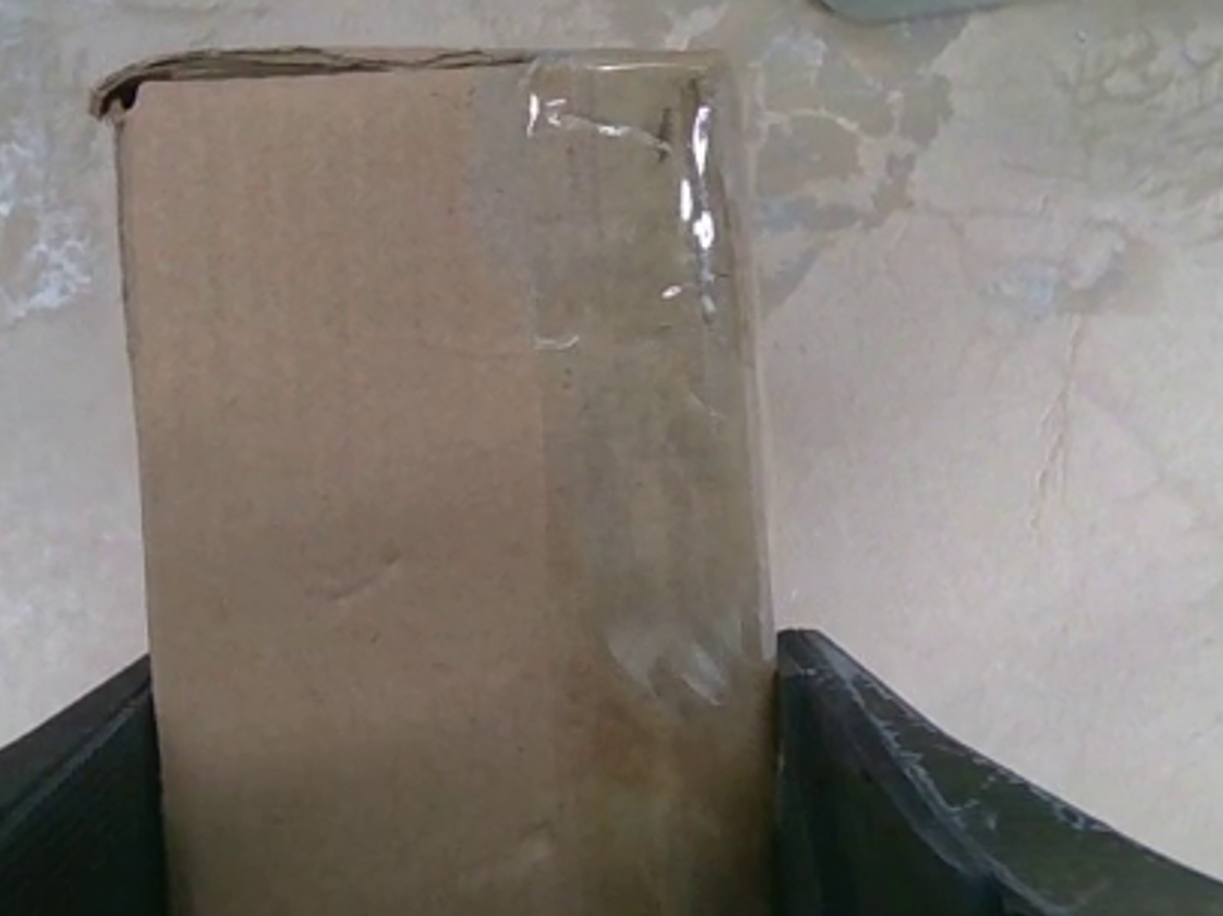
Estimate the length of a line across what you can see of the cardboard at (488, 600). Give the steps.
Actual span ≈ 5.9 cm
Edge pixels: (151, 622), (765, 583)
Span in the image = √((765 - 151)² + (622 - 583)²) = 615 px
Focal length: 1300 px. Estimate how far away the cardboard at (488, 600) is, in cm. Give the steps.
Depth = focal length × actual span / span in the image = 1300 × 5.9 / 615 = 12.5 cm
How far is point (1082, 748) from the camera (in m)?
0.345
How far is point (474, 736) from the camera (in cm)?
12.2
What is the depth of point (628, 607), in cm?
12.4
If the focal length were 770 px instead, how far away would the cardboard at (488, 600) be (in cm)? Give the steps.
Depth = focal length × actual span / span in the image = 770 × 5.9 / 615 = 7.4 cm
